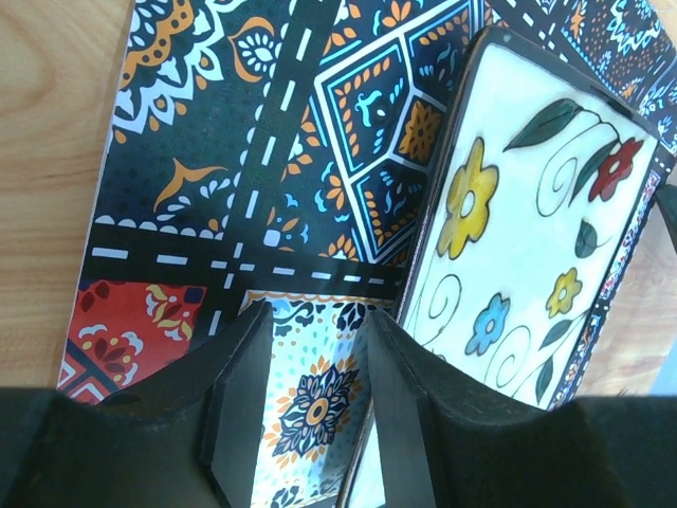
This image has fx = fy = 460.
What's the 3D distance the spot at pixel (650, 64) to the spot at pixel (7, 118)?
Options: 1296 mm | 643 mm | 319 mm
-> 319 mm
What's the 3D distance the spot at pixel (331, 343) to the spot at pixel (184, 60)?
Options: 245 mm | 53 mm | 25 mm | 114 mm
-> 114 mm
What's the 3D distance the spot at pixel (417, 69) to the spot at pixel (147, 385)?
Options: 60 mm | 609 mm | 130 mm | 282 mm
-> 130 mm
Give the depth of the spot at pixel (124, 231) relative to the camera.
Options: 112 mm | 65 mm
-> 112 mm
